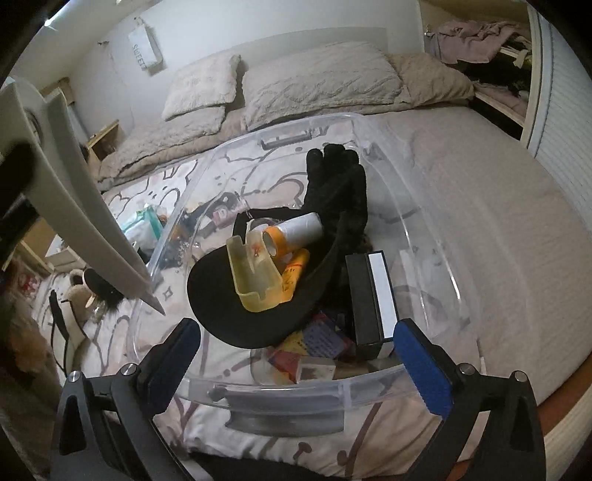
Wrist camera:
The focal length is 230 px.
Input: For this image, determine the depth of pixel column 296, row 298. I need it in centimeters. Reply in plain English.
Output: Pixel column 296, row 298 is at a depth of 25.7 centimeters.
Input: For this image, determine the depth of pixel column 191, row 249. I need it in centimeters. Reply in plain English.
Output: Pixel column 191, row 249 is at a depth of 47.4 centimeters.
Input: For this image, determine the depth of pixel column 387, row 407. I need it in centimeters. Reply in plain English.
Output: Pixel column 387, row 407 is at a depth of 22.2 centimeters.
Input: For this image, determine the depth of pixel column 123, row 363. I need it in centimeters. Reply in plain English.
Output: Pixel column 123, row 363 is at a depth of 34.0 centimeters.
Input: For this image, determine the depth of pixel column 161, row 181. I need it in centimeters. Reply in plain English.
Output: Pixel column 161, row 181 is at a depth of 77.7 centimeters.
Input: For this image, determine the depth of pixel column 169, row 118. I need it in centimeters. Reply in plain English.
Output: Pixel column 169, row 118 is at a depth of 84.7 centimeters.
